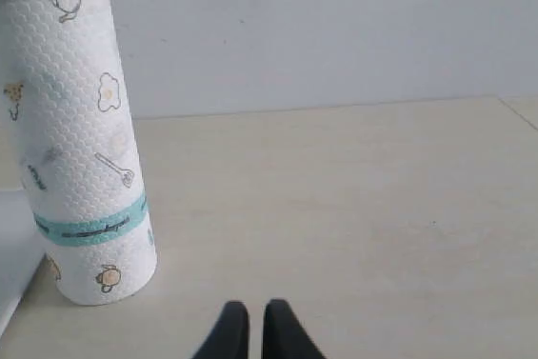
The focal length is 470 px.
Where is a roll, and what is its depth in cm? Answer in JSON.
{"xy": [76, 152], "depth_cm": 30.3}
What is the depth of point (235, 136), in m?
0.618
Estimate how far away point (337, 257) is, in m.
0.406
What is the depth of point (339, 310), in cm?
35.5
